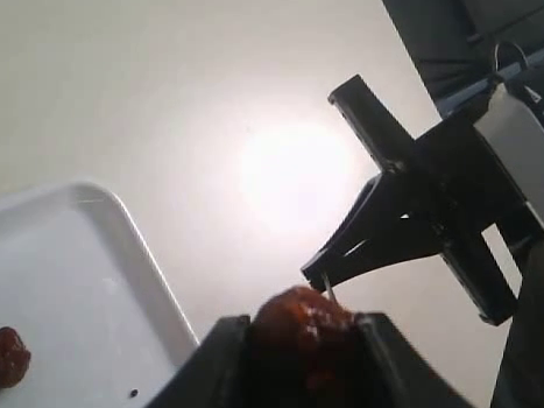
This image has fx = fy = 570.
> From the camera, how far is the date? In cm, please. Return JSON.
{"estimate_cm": 10.6}
